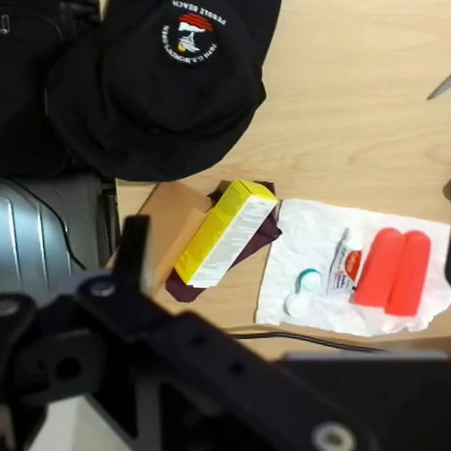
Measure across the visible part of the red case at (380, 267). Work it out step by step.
True size ≈ 10.8 cm
Edge pixels: (366, 306), (395, 229)
Apparent size = √((395 - 366)² + (306 - 229)²) = 82 px
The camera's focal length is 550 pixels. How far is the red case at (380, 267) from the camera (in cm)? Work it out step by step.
Depth = focal length × true size / apparent size = 550 × 10.8 / 82 = 72.4 cm
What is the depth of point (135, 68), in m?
0.496
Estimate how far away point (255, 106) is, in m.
0.548
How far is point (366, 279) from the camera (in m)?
0.694
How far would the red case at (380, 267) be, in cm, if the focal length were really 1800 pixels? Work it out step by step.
Depth = focal length × true size / apparent size = 1800 × 10.8 / 82 = 237.1 cm
